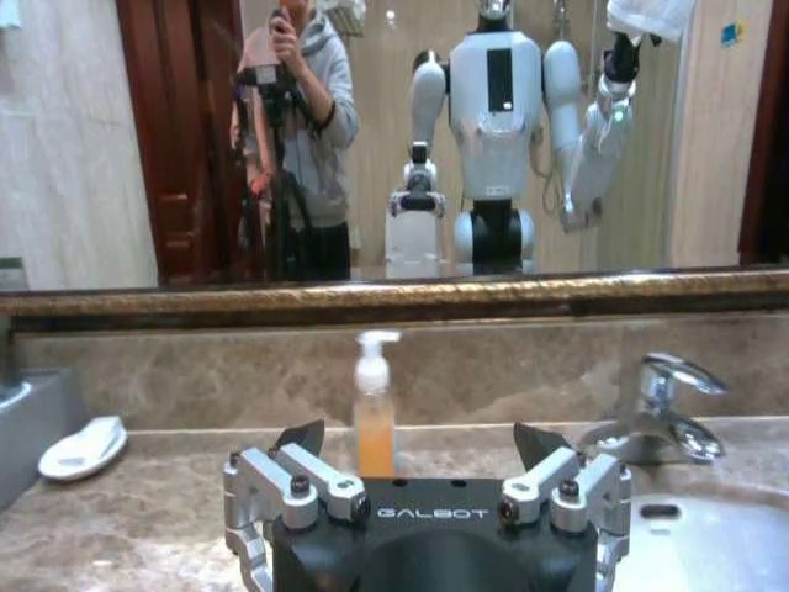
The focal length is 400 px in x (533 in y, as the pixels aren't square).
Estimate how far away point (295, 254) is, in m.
1.287
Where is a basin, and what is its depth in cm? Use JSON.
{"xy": [697, 543], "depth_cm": 34.9}
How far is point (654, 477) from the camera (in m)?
0.416
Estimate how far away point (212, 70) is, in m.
1.463
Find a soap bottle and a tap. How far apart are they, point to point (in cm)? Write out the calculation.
Soap bottle: pixel (374, 407), depth ≈ 40.6 cm
Tap: pixel (647, 434), depth ≈ 41.2 cm
Offset across the image ≈ 28.3 cm
Depth offset = 41.2 − 40.6 = 0.6 cm
Distance = √(offset across the image² + depth offset²) = √(28.3² + 0.6²) = 28.3 cm
